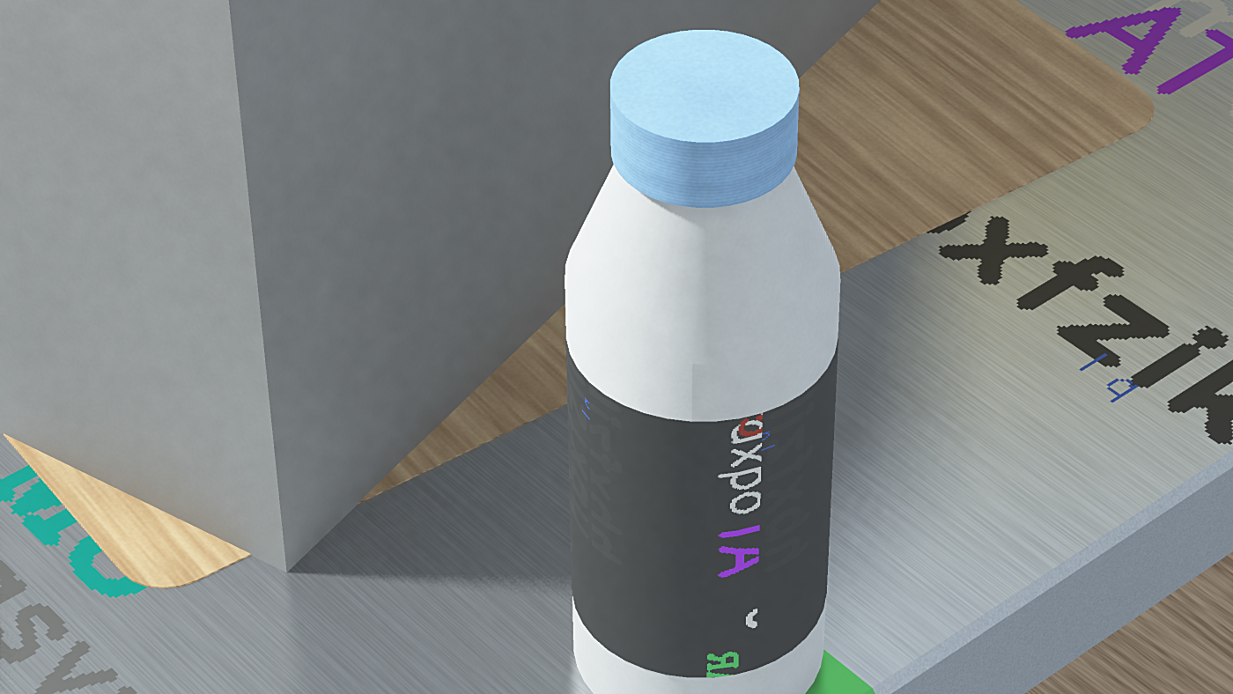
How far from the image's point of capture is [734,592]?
0.58 meters

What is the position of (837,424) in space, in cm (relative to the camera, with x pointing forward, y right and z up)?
(66.4, 4.4, -1.5)

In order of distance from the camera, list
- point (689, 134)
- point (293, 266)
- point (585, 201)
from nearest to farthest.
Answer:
point (689, 134)
point (293, 266)
point (585, 201)

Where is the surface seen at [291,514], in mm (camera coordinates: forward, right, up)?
(627, -60, -31)

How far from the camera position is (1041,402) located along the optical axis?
668mm

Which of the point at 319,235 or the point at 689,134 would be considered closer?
the point at 689,134

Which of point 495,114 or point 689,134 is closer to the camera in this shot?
point 689,134

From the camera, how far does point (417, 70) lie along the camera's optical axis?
608 mm

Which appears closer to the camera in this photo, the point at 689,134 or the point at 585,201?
the point at 689,134

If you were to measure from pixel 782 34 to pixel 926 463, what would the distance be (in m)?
0.12

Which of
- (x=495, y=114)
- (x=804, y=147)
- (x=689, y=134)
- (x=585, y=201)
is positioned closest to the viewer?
(x=689, y=134)

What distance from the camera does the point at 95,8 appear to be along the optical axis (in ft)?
1.87

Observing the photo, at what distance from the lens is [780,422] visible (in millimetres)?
557

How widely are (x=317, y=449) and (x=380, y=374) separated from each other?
20 millimetres

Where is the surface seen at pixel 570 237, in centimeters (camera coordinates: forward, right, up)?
(68.3, -0.9, 2.2)

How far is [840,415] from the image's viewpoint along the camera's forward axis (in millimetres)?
666

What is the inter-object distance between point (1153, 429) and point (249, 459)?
0.18 meters

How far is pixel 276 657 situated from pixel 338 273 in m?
0.07

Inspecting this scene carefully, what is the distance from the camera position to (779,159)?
0.53 meters

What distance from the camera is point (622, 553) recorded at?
57.8cm

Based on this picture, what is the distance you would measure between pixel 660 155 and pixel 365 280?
10.6 cm

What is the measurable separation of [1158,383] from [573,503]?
145mm

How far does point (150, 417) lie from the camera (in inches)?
24.81
